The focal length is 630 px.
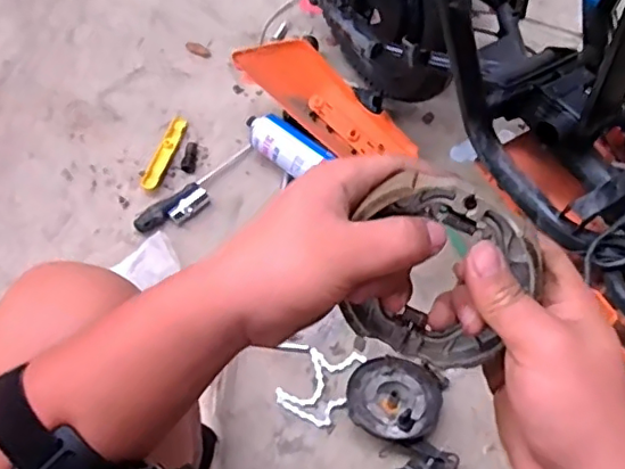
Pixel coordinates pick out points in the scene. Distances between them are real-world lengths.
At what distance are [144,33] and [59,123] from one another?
24.7 cm

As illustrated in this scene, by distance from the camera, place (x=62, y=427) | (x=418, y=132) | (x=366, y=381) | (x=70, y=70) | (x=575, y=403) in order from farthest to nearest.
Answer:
(x=70, y=70) → (x=418, y=132) → (x=366, y=381) → (x=62, y=427) → (x=575, y=403)

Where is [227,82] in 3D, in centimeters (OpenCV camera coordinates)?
(-15.7, -28.2, 118.9)

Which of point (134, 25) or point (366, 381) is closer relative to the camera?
point (366, 381)

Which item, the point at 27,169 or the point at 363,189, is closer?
the point at 363,189

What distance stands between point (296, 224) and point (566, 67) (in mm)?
585

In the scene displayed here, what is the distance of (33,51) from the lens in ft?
4.190

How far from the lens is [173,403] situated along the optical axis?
12.93 inches

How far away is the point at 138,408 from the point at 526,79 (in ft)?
2.023

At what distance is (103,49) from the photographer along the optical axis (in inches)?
49.81

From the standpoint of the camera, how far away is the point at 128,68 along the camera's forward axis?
1236 millimetres

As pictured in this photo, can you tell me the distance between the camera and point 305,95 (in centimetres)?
107.7

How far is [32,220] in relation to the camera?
109.7 cm

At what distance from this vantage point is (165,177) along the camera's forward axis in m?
1.104

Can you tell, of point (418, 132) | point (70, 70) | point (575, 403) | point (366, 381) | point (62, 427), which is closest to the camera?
point (575, 403)

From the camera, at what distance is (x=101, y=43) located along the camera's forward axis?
50.27 inches

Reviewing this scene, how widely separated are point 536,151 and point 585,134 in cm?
12.1

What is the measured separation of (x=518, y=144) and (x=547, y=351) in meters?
0.595

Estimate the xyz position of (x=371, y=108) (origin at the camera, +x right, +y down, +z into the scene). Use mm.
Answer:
(102, -216, 1082)

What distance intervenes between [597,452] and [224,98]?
100.7 centimetres

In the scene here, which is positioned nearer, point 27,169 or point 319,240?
point 319,240

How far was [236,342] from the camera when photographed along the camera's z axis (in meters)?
0.325

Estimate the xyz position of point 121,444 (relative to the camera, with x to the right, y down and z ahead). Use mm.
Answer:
(-93, 102, 320)
